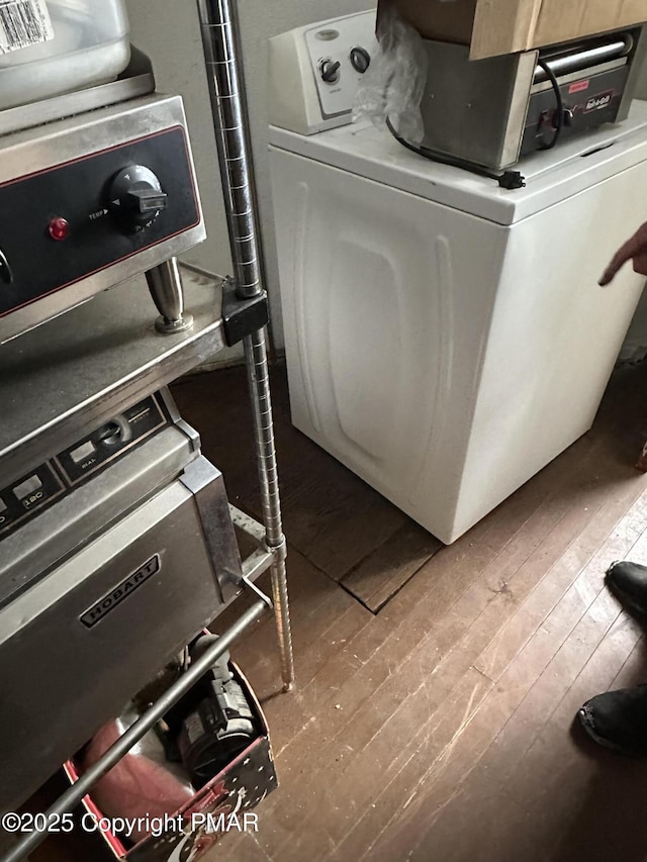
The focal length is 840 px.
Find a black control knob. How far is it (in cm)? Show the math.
Location: (135, 198)
Edge pixels: (135, 165), (135, 232)
Span in the image = 232 - 165 = 67 px
Real span ~ 6.3 cm
Depth = focal length * real span / span in the image = 840 * 6.3 / 67 = 79.0 cm
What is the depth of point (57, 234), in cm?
76.1
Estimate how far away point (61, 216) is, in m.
0.761
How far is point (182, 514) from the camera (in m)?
1.030
